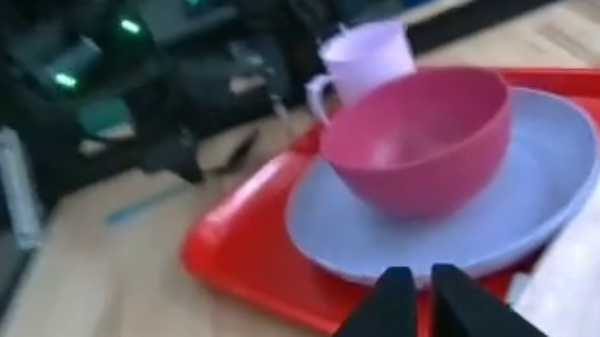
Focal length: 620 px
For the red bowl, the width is 14 cm.
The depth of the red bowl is 53 cm.
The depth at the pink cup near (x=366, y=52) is 61 cm.
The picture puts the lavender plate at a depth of 49 cm.
